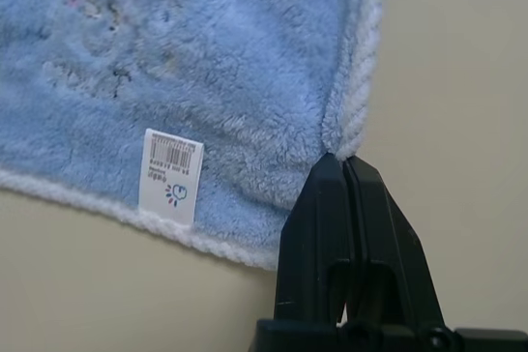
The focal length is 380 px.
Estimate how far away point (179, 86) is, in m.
0.127
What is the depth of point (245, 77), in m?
0.122
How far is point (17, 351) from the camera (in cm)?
14.9
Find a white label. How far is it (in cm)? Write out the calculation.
Pixel: (171, 178)
Edge pixels: (163, 217), (175, 136)
Size in pixels = sqrt((175 - 163)^2 + (217 - 136)^2) = 82 px
Actual size: about 2.9 cm
Distance from the camera = focal length * actual size / size in pixels = 380 * 2.9 / 82 = 13.4 cm
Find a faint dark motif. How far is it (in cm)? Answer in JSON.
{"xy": [94, 67], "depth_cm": 13.2}
